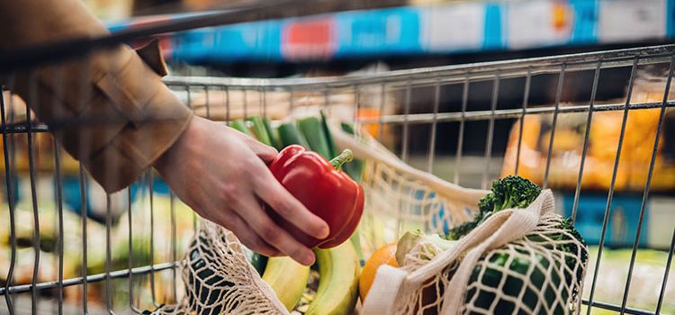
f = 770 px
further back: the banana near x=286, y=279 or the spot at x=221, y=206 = banana near x=286, y=279
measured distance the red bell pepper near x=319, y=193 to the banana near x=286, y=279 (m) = 0.17
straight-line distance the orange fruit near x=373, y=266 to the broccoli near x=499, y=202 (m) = 0.14
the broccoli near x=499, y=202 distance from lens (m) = 0.73
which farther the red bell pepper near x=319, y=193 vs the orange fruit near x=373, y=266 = orange fruit
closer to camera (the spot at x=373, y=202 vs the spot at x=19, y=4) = spot at x=19, y=4
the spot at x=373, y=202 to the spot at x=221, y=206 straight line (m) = 0.40
